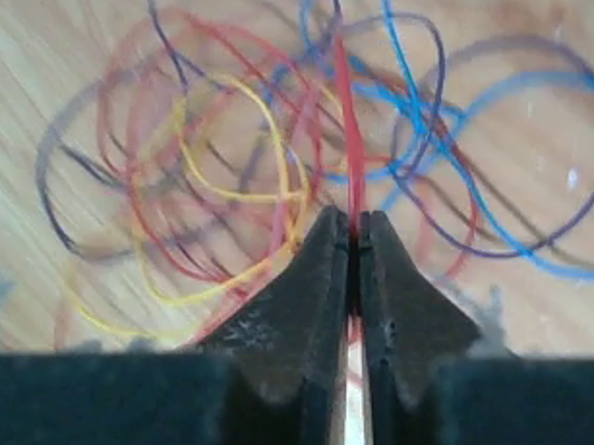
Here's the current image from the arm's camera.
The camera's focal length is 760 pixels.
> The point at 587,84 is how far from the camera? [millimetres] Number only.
254
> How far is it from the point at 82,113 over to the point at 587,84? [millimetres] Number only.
224
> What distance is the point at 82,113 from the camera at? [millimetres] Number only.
353
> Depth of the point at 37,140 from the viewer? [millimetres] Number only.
364
